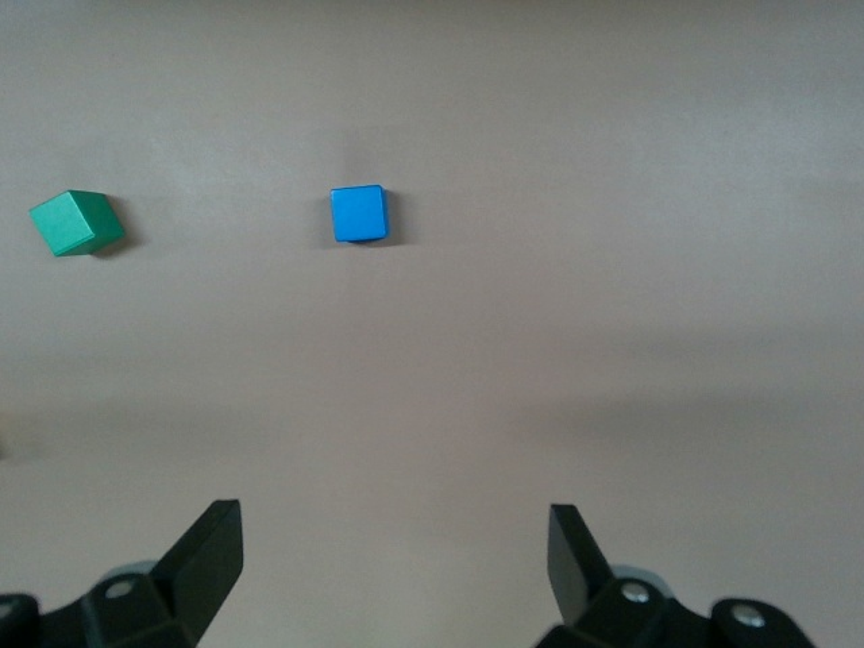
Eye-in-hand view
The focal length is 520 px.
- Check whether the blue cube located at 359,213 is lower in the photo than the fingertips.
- no
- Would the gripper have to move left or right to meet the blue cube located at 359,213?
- left
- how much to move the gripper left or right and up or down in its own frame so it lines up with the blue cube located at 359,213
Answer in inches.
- left by 2.3 in, up by 5.0 in
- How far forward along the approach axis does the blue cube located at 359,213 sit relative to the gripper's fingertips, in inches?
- 13.5 in
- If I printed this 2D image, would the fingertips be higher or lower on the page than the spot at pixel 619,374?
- lower
